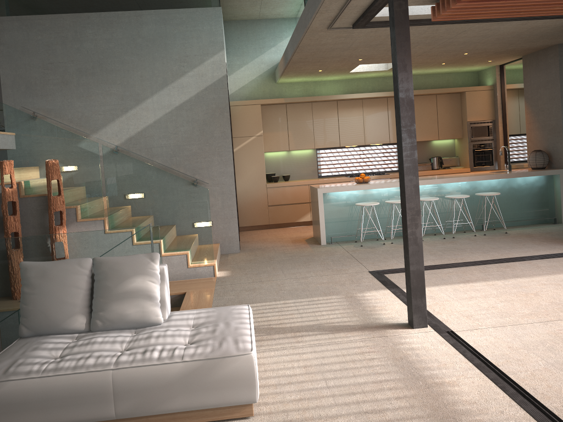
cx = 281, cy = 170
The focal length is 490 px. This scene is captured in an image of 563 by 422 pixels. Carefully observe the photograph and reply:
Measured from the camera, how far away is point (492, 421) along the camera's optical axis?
2.59 m

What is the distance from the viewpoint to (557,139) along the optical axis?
8.11m

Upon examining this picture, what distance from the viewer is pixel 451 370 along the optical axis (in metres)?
3.20

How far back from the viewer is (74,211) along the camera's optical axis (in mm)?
5941

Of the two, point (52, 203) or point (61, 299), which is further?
point (52, 203)

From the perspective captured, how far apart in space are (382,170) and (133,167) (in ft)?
20.0

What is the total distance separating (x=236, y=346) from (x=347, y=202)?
5224 mm

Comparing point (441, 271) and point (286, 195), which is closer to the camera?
point (441, 271)

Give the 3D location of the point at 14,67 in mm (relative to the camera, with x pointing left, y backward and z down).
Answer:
(3939, -7169, -1520)

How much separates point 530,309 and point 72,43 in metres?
6.81

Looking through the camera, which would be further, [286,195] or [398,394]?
[286,195]

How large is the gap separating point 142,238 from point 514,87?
28.7 feet

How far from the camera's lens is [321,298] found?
16.2 feet

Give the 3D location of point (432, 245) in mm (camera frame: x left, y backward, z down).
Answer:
(-2188, -7044, 1097)

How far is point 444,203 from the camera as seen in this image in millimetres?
8005

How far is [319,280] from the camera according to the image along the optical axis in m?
5.62

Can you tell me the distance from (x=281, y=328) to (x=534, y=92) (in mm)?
6907

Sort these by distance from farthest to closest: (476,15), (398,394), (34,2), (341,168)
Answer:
(341,168), (34,2), (476,15), (398,394)

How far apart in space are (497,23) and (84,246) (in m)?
5.49

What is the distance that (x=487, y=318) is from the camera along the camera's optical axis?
4.12 m

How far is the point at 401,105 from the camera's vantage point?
12.7 ft

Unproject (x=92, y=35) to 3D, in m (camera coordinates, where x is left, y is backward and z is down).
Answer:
(2.82, -7.26, -2.01)

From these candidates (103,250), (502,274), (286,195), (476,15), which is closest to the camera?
(103,250)
